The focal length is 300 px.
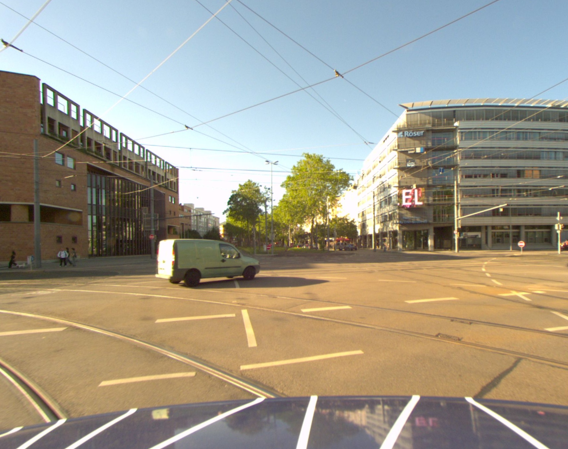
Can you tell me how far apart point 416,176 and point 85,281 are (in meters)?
50.2

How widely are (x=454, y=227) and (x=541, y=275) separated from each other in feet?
138

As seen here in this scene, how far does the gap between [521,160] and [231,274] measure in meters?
57.1

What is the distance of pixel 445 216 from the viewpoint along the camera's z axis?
50.2 meters

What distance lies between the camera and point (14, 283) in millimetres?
15357

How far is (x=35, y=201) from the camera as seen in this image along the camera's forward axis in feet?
117

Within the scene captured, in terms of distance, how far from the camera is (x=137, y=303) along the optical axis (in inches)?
358

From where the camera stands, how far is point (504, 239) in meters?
48.5

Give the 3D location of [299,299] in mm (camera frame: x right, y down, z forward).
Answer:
(524, 2268, 8967)

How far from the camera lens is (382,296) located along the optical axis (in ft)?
28.8

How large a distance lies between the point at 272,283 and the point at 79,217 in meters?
39.4

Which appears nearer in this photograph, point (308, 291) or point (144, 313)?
point (144, 313)

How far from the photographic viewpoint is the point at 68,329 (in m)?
6.59

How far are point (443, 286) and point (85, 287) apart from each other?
47.8 ft

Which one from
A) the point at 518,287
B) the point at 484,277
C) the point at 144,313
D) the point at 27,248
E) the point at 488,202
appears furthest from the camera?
the point at 488,202

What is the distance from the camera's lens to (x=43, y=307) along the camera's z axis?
29.7 ft

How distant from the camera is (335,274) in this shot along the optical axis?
15447mm

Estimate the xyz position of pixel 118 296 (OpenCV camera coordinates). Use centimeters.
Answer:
(-552, 247, 1075)

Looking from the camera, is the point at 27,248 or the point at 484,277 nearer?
the point at 484,277

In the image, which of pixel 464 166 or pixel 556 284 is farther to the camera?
pixel 464 166

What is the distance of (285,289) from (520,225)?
184 feet

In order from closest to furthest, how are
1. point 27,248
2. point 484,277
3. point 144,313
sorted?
1. point 144,313
2. point 484,277
3. point 27,248

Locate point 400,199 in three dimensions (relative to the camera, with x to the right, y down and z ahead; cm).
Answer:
(2068, -429, 5111)
